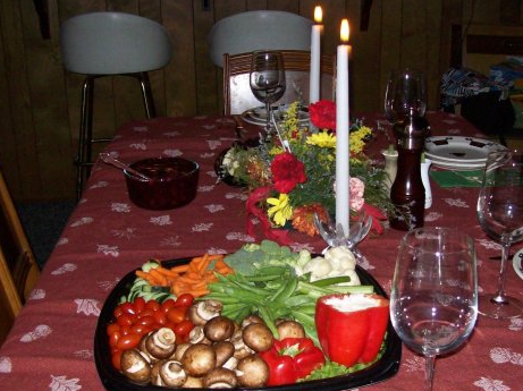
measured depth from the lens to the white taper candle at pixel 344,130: 1.74 m
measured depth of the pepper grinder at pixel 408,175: 1.95 m
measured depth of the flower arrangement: 1.95 m
